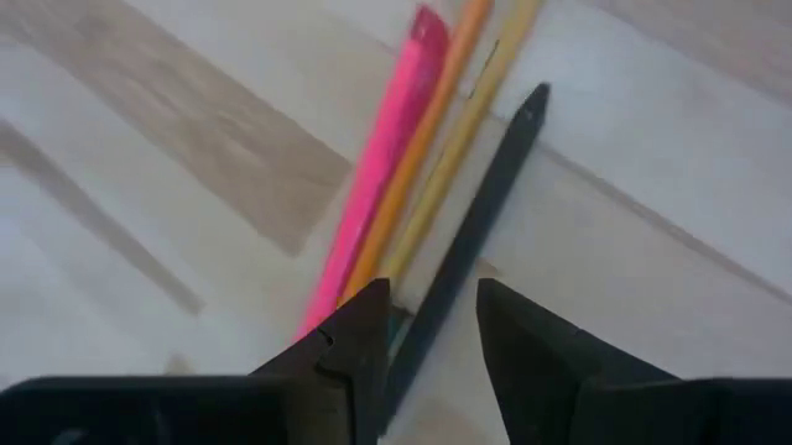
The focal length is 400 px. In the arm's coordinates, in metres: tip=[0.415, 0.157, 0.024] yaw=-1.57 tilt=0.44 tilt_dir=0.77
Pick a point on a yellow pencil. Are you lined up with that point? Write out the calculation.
Yellow pencil: pixel (477, 105)
Where the gripper would land: (456, 272)
Error right in the image: about 0.006 m
Error up in the image: about 0.059 m
Image right, in the arm's axes = (cos(yaw), sin(yaw)) = (cos(-1.57), sin(-1.57)) = (0.001, -1.000)
Image up, in the arm's axes = (-sin(yaw), cos(yaw)) = (1.000, 0.001)
Move = error right * image right + error up * image up = 0.006 * (0.001, -1.000) + 0.059 * (1.000, 0.001) = (0.059, -0.006) m
Goal = tip + move = (0.415, 0.157) + (0.059, -0.006) = (0.474, 0.151) m
Distance to move = sqrt(0.059^2 + (-0.006)^2) = 0.059 m
Lined up (within 0.02 m)? 0.059 >= 0.02, so no
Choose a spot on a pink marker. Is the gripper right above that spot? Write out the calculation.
Pink marker: pixel (378, 184)
Where the gripper would land: (456, 272)
Error right in the image: about -0.028 m
Error up in the image: about 0.032 m
Image right, in the arm's axes = (cos(yaw), sin(yaw)) = (cos(-1.57), sin(-1.57)) = (0.001, -1.000)
Image up, in the arm's axes = (-sin(yaw), cos(yaw)) = (1.000, 0.001)
Move = error right * image right + error up * image up = -0.028 * (0.001, -1.000) + 0.032 * (1.000, 0.001) = (0.032, 0.028) m
Goal = tip + move = (0.415, 0.157) + (0.032, 0.028) = (0.447, 0.185) m
Distance to move = sqrt(0.032^2 + 0.028^2) = 0.043 m
Lined up (within 0.02 m)? 0.043 >= 0.02, so no
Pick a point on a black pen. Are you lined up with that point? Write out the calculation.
Black pen: pixel (483, 209)
Where the gripper would land: (456, 272)
Error right in the image: about 0.009 m
Error up in the image: about 0.023 m
Image right, in the arm's axes = (cos(yaw), sin(yaw)) = (cos(-1.57), sin(-1.57)) = (0.001, -1.000)
Image up, in the arm's axes = (-sin(yaw), cos(yaw)) = (1.000, 0.001)
Move = error right * image right + error up * image up = 0.009 * (0.001, -1.000) + 0.023 * (1.000, 0.001) = (0.023, -0.009) m
Goal = tip + move = (0.415, 0.157) + (0.023, -0.009) = (0.438, 0.148) m
Distance to move = sqrt(0.023^2 + (-0.009)^2) = 0.025 m
Lined up (within 0.02 m)? 0.025 >= 0.02, so no
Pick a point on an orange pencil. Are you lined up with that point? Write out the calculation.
Orange pencil: pixel (433, 124)
Where the gripper would land: (456, 272)
Error right in the image: about -0.009 m
Error up in the image: about 0.053 m
Image right, in the arm's axes = (cos(yaw), sin(yaw)) = (cos(-1.57), sin(-1.57)) = (0.001, -1.000)
Image up, in the arm's axes = (-sin(yaw), cos(yaw)) = (1.000, 0.001)
Move = error right * image right + error up * image up = -0.009 * (0.001, -1.000) + 0.053 * (1.000, 0.001) = (0.053, 0.009) m
Goal = tip + move = (0.415, 0.157) + (0.053, 0.009) = (0.468, 0.166) m
Distance to move = sqrt(0.053^2 + 0.009^2) = 0.054 m
Lined up (within 0.02 m)? 0.054 >= 0.02, so no
